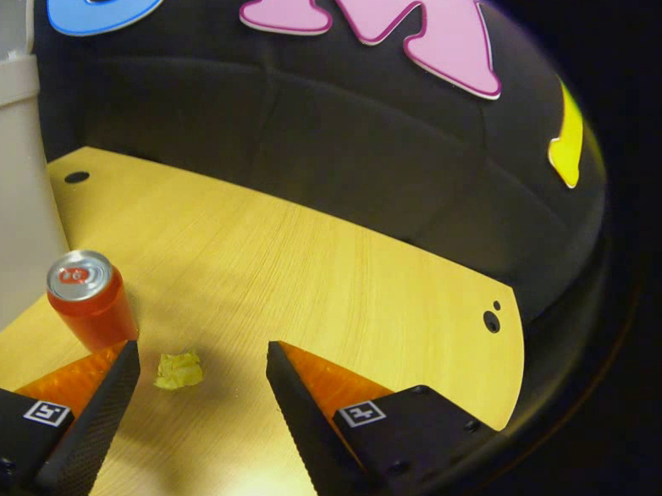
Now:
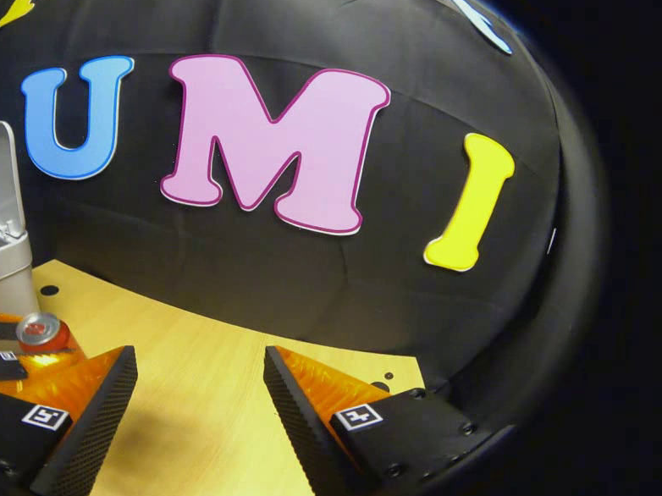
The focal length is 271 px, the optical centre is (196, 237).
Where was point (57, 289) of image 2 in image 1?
[86, 174]
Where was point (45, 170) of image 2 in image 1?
[71, 32]
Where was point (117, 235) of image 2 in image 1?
[171, 90]
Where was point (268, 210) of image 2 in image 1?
[396, 48]
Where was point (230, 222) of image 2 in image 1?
[344, 56]
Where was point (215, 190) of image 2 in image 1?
[322, 16]
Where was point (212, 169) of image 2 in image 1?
out of view
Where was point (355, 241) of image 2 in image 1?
[493, 111]
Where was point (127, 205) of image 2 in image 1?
[188, 49]
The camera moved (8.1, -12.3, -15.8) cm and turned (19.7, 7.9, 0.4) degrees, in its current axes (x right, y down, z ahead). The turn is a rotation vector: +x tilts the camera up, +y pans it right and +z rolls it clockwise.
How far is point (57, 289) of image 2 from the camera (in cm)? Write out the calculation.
In image 1: (86, 174)
Lens distortion: too large to triangulate
Depth ≈ 63.7 cm
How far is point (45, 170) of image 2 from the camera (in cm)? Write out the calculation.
In image 1: (71, 32)
Lens distortion: too large to triangulate
Depth ≈ 57.7 cm
